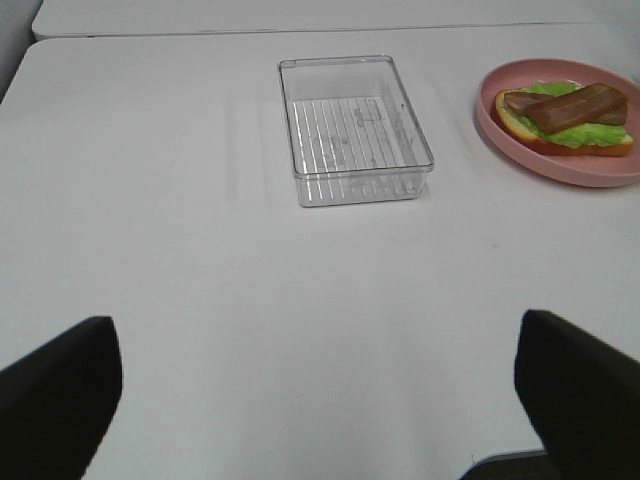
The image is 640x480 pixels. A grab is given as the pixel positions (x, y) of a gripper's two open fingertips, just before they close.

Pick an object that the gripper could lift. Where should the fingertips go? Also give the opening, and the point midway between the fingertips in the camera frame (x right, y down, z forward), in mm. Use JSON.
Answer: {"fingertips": [[378, 120], [423, 120]], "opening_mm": 50, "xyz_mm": [92, -108, 546]}

